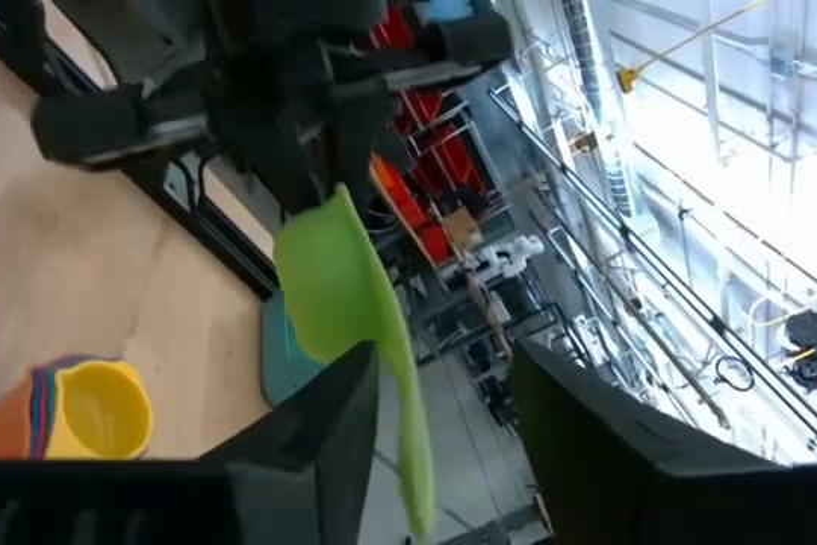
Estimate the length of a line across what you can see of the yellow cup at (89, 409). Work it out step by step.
Real span ≈ 6.0 cm
Endpoints: (54, 409), (151, 411)
Span in pixels = √((151 - 54)² + (411 - 409)²) = 97 px
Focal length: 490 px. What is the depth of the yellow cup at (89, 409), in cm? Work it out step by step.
Distance from the camera = focal length · real span / span in pixels = 490 · 6.0 / 97 = 30.3 cm
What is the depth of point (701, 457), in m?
0.057
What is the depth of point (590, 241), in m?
5.039
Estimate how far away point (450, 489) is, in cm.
393.8
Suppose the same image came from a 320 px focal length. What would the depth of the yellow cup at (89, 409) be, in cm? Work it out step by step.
Distance from the camera = focal length · real span / span in pixels = 320 · 6.0 / 97 = 19.8 cm
